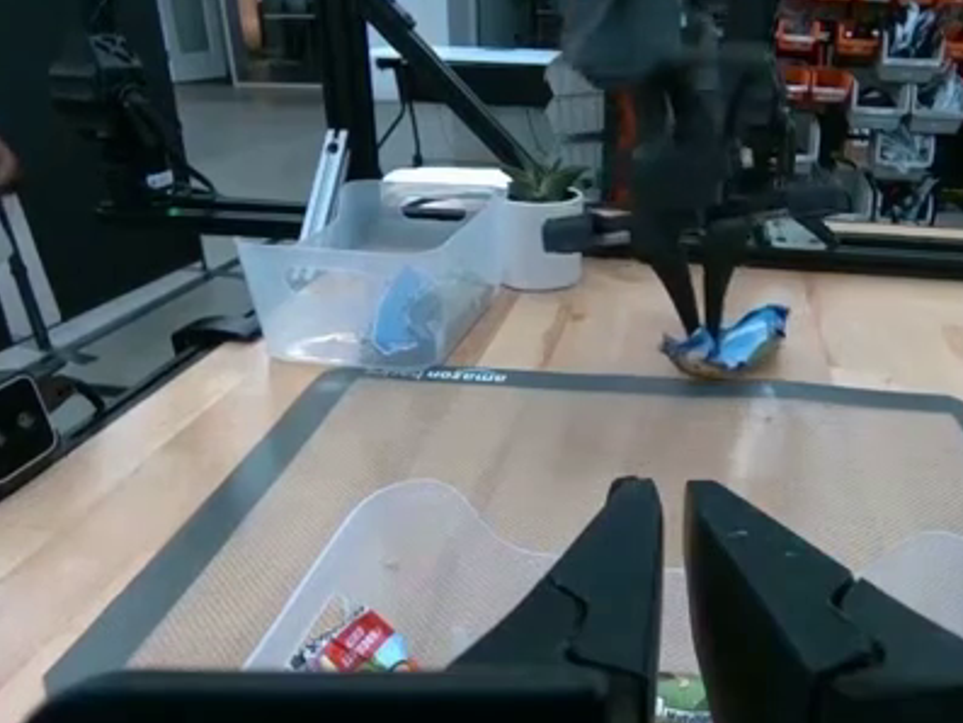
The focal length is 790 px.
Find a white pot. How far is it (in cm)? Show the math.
Position in the image: (534, 270)
Edges: (540, 205), (540, 289)
Apparent size = 289 - 205 = 84 px
Real size: about 7.1 cm
Distance from the camera = focal length * real size / apparent size = 790 * 7.1 / 84 = 66.8 cm
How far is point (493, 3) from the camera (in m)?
4.43
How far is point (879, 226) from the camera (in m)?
0.83
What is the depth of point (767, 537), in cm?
8.3
